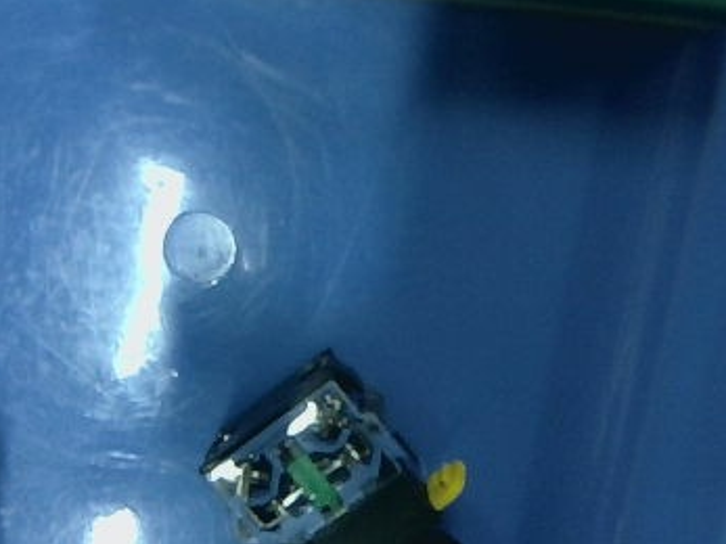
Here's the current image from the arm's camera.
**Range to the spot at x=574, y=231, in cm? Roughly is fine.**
Somewhere near 22 centimetres.

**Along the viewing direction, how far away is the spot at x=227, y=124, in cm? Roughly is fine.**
Its depth is about 21 centimetres.

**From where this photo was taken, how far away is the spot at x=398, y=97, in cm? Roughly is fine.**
It's 21 centimetres away.

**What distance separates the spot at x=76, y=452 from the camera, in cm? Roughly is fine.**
Maybe 22 centimetres.

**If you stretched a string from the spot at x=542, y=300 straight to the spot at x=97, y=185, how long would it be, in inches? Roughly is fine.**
About 4 inches, straight-line.

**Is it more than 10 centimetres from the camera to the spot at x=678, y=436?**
Yes

